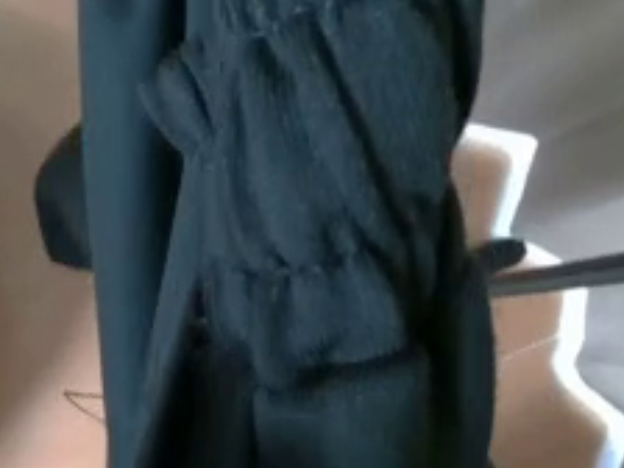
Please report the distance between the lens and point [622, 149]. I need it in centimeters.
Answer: 108.0cm.
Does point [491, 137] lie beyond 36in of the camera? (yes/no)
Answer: Yes.
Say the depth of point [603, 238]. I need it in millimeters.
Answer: 1199mm.
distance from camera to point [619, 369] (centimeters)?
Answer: 127.8cm.
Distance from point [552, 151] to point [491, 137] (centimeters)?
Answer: 11.3cm.
